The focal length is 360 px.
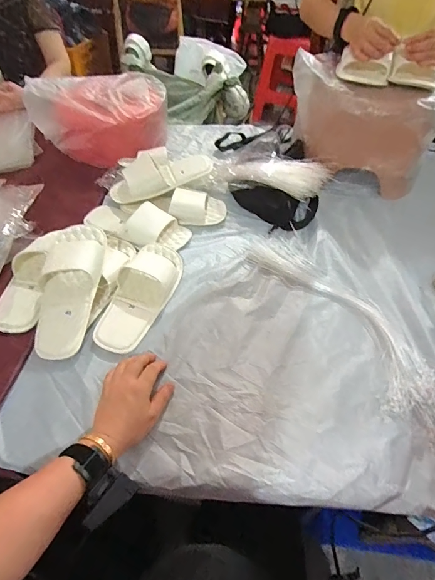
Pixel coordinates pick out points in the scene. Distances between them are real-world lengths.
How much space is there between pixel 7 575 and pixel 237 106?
1.559 meters

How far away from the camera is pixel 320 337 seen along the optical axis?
0.597 m

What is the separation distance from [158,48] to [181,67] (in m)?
1.109

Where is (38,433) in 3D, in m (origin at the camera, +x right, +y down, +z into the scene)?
(-0.253, 0.203, 0.511)

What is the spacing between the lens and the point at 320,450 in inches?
19.05

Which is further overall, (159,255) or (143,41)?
(143,41)

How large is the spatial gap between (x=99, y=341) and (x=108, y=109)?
0.598 meters

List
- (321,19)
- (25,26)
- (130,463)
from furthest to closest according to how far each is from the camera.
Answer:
(25,26), (321,19), (130,463)

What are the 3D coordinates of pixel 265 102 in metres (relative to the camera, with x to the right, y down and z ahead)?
(0.333, -1.304, 2.509)

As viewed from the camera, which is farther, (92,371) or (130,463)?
(92,371)

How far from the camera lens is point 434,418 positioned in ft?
1.668

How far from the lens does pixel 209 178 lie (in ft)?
2.649

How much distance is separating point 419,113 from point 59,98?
83.0 cm

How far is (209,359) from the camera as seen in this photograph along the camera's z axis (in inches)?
22.50

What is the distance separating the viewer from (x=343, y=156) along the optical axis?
0.807m

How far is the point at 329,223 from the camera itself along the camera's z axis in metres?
0.770

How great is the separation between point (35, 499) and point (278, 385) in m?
0.334

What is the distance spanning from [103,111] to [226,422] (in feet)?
2.538

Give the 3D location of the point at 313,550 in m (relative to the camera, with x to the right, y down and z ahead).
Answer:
(0.145, 0.392, 0.544)

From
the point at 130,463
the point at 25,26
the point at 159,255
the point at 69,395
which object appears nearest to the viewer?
the point at 130,463

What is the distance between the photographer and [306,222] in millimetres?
774

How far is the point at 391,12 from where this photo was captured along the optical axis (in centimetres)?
84.7

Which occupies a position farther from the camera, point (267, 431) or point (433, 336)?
point (433, 336)
